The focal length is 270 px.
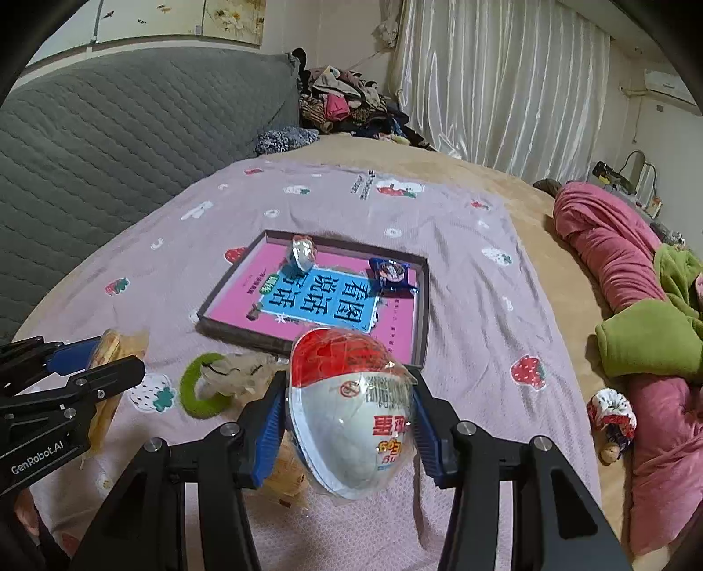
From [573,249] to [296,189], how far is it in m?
0.886

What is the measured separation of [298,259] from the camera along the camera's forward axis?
16.14 inches

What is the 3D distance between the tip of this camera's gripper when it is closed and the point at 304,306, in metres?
0.270

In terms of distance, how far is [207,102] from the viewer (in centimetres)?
70.3

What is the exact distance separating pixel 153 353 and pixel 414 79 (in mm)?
2627

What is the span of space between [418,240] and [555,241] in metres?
0.548

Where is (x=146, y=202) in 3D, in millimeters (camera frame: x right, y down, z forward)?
(-620, -321, 608)

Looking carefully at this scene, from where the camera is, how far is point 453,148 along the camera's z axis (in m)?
1.916

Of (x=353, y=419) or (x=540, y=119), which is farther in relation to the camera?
(x=540, y=119)

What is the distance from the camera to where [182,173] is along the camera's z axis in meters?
0.718

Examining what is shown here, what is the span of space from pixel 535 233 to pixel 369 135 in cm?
132.7

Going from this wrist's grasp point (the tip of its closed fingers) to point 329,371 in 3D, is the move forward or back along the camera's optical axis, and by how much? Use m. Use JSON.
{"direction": "back", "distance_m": 0.041}

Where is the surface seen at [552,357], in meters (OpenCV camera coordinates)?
(0.328, 0.082, 0.340)

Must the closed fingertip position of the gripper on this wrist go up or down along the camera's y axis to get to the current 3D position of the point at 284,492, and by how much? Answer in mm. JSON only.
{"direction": "down", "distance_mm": 122}

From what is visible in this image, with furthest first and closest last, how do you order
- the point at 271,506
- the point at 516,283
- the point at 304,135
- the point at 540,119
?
1. the point at 540,119
2. the point at 304,135
3. the point at 516,283
4. the point at 271,506

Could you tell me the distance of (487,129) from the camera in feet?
5.982

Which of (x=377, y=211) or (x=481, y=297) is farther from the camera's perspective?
(x=377, y=211)

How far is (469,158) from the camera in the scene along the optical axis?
2.041 m

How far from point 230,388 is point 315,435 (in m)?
0.183

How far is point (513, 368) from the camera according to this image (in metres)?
0.322

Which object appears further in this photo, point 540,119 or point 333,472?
point 540,119

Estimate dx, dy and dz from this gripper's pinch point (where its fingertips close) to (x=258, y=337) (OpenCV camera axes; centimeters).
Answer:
(-11.4, 0.1, 19.0)

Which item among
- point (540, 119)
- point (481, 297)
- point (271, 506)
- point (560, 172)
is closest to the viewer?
point (271, 506)

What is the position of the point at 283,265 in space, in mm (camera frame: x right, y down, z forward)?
(-115, -73, 455)

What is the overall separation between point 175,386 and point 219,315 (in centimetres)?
12.7

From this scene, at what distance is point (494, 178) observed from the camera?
1.101 meters

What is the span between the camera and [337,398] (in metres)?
0.081
